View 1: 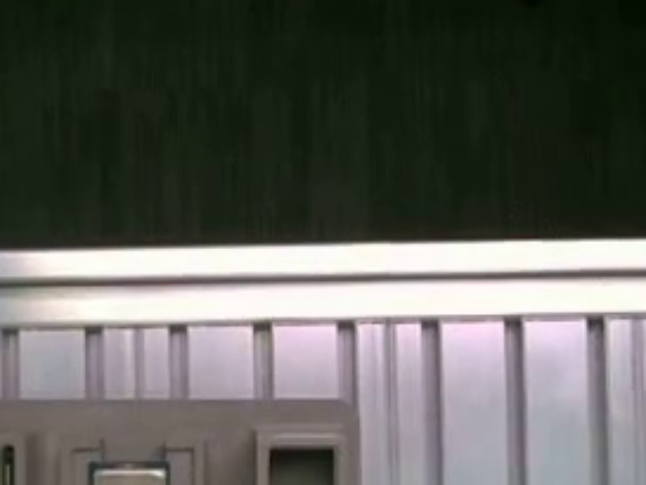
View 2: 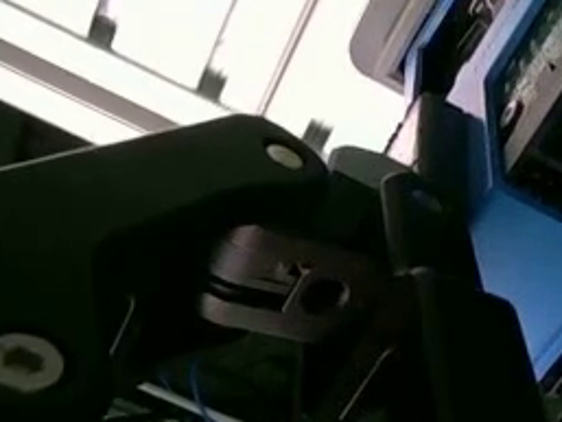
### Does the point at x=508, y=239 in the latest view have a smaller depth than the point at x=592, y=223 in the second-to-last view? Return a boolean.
true

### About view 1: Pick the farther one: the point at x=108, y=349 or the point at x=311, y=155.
point at x=311, y=155

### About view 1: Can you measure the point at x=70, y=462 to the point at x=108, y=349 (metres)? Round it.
0.06

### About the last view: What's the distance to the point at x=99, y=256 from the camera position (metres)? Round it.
0.09

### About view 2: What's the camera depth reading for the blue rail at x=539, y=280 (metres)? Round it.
0.12

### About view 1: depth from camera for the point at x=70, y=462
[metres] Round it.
0.41

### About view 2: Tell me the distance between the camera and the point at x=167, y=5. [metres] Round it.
0.30

